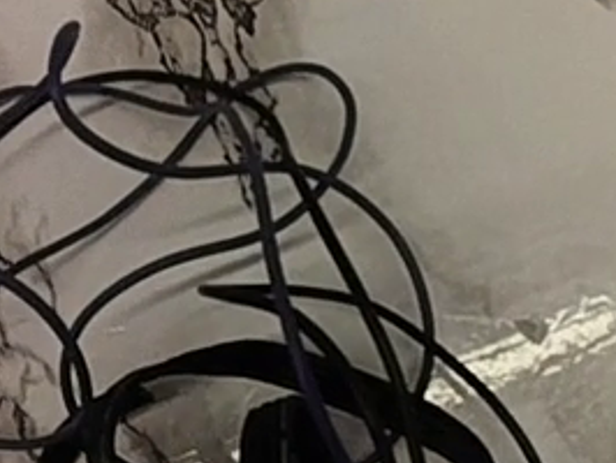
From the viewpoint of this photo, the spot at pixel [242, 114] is 15.3 cm away.
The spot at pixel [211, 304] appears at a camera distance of 14.6 cm.
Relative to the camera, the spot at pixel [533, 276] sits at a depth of 14.2 cm.
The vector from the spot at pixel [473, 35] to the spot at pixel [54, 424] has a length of 11.0 cm.
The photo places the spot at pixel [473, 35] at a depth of 15.2 cm.
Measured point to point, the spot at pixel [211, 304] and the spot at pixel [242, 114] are 3.7 cm apart.
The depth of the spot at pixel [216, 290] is 14.6 cm.
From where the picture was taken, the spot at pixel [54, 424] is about 14.4 cm away.
